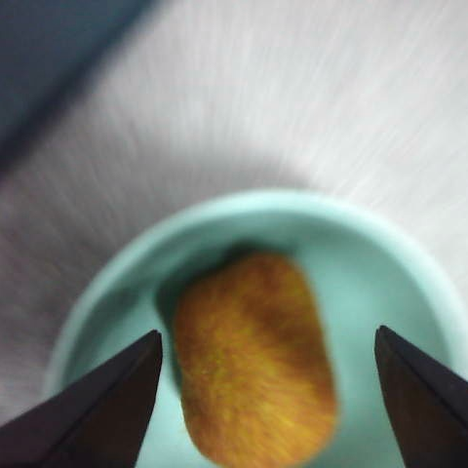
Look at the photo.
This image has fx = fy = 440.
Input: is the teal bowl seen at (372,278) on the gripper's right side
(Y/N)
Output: Y
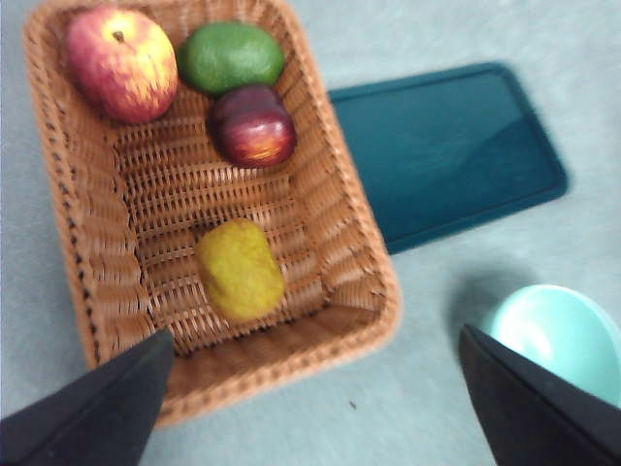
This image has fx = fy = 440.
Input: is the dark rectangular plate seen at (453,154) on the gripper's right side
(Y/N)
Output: Y
